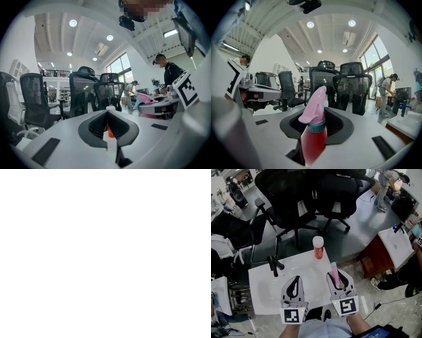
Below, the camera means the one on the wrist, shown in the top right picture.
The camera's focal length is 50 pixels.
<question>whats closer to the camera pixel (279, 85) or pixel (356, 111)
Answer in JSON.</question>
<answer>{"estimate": "pixel (356, 111)"}</answer>
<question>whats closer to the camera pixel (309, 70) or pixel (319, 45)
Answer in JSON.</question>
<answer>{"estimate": "pixel (309, 70)"}</answer>
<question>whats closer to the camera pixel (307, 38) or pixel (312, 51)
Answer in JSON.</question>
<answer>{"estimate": "pixel (307, 38)"}</answer>
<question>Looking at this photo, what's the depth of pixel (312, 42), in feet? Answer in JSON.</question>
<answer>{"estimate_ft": 14.2}</answer>
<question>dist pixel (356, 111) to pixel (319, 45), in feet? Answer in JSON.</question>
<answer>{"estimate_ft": 20.2}</answer>
